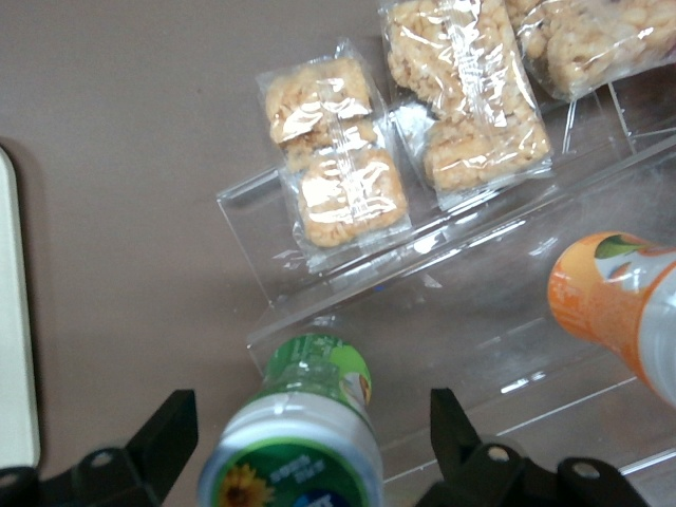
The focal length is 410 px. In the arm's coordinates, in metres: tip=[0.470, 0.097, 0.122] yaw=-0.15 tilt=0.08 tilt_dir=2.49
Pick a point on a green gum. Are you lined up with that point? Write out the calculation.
Green gum: pixel (314, 372)
Where the gripper would land: (317, 393)
Gap right in the picture ≈ -0.001 m
Gap up in the picture ≈ 0.010 m
Picture right, in the arm's axes = (cos(yaw), sin(yaw)) = (cos(-0.15), sin(-0.15)) = (0.989, -0.149)
Picture up, in the arm's axes = (-sin(yaw), cos(yaw)) = (0.149, 0.989)
Move = gap right × picture right + gap up × picture up = -0.001 × (0.989, -0.149) + 0.010 × (0.149, 0.989) = (0.001, 0.010) m
Target = tip + move = (0.470, 0.097) + (0.001, 0.010) = (0.471, 0.107) m
Length of the move = √(0.001² + 0.010²) = 0.010 m
Lined up (within 0.02 m)? 0.010 < 0.02, so yes
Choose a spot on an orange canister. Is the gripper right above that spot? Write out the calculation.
Orange canister: pixel (618, 306)
Where the gripper would land: (317, 393)
Gap right in the picture ≈ 0.102 m
Gap up in the picture ≈ 0.036 m
Picture right, in the arm's axes = (cos(yaw), sin(yaw)) = (cos(-0.15), sin(-0.15)) = (0.989, -0.149)
Picture up, in the arm's axes = (-sin(yaw), cos(yaw)) = (0.149, 0.989)
Move = gap right × picture right + gap up × picture up = 0.102 × (0.989, -0.149) + 0.036 × (0.149, 0.989) = (0.106, 0.020) m
Target = tip + move = (0.470, 0.097) + (0.106, 0.020) = (0.576, 0.117) m
Length of the move = √(0.106² + 0.020²) = 0.108 m
Lined up (within 0.02 m)? 0.108 ≥ 0.02, so no
